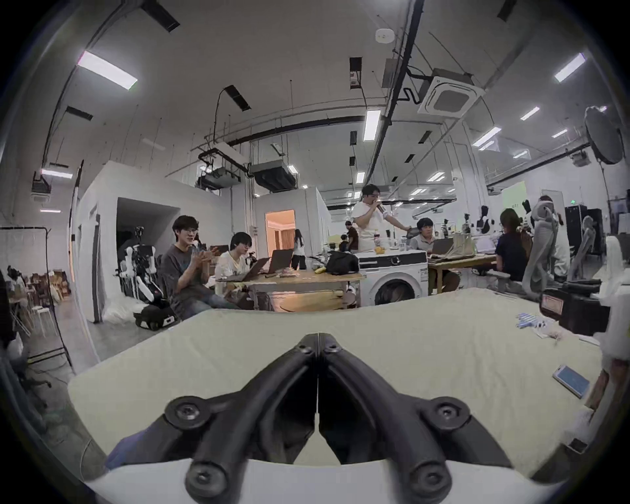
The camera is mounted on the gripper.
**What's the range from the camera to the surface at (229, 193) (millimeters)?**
Estimated at 5979 millimeters.

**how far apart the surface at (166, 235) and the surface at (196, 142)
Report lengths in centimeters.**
That's roughly 355.8 centimeters.

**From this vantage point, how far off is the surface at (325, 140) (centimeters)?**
The surface at (325, 140) sits about 646.1 centimeters away.

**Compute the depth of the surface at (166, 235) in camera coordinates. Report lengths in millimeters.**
That's 4079 millimeters.

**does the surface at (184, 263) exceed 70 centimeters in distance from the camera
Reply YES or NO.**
YES

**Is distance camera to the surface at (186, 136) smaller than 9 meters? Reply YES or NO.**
YES

